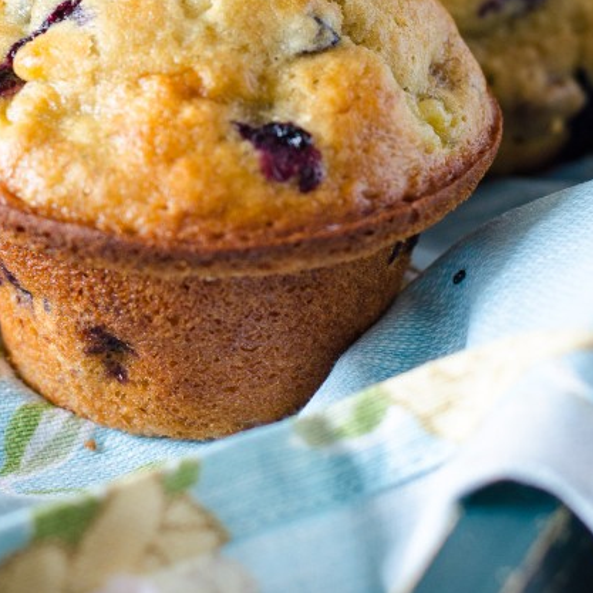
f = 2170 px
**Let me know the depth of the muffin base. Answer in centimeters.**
About 26.9 cm.

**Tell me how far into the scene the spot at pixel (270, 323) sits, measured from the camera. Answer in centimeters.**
About 27.1 cm.

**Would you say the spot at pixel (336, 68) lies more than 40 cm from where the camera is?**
Nope.

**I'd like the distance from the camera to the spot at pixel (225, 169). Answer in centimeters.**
About 25.4 cm.

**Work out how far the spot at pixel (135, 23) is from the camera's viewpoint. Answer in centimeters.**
About 26.5 cm.

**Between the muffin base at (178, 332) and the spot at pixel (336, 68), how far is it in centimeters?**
About 3.8 cm.

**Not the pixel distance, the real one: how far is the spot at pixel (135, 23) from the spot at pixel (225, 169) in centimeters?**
About 2.3 cm.

